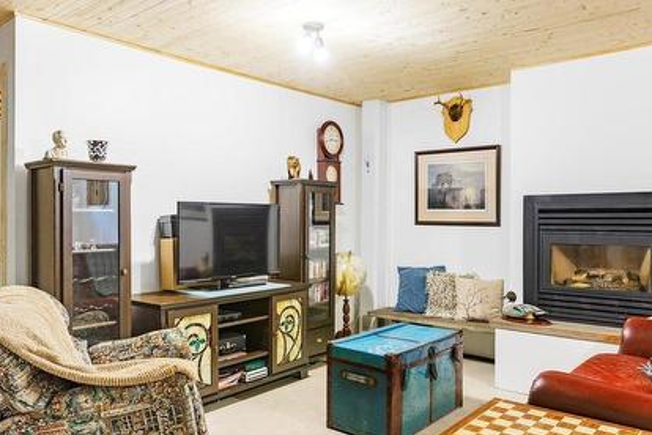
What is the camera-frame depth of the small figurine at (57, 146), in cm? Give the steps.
Opposite edges: (56, 129), (56, 159)
Actual size across the view ≈ 17.4 cm
Size in pixels = 159 - 129 = 30 px
Focal length ≈ 550 px
Depth = focal length × actual size / size in pixels = 550 × 17.4 / 30 = 319.0 cm
